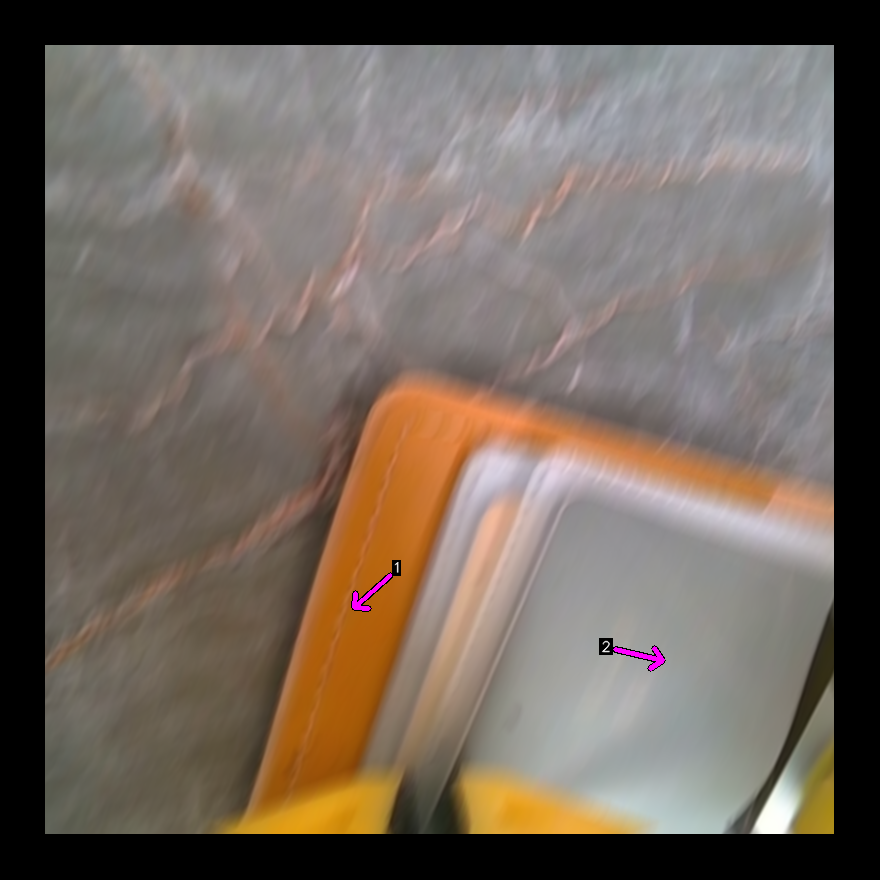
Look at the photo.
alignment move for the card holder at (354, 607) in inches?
0.3 inches left and 1.0 inches up
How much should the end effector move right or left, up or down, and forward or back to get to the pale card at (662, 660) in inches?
1.3 inches right, 0.4 inches up and 0.7 inches forward
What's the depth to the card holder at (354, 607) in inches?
3.4 inches
